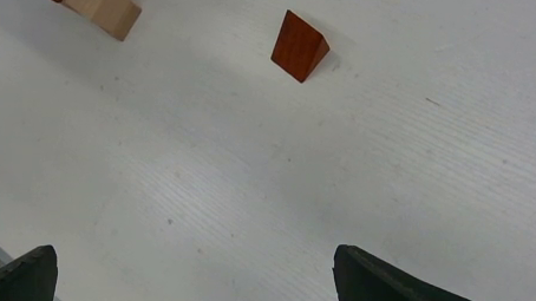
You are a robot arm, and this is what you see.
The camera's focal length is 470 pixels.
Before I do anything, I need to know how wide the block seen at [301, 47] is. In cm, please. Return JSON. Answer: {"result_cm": 3.1}
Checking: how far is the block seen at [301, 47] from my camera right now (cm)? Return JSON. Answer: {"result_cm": 29.1}
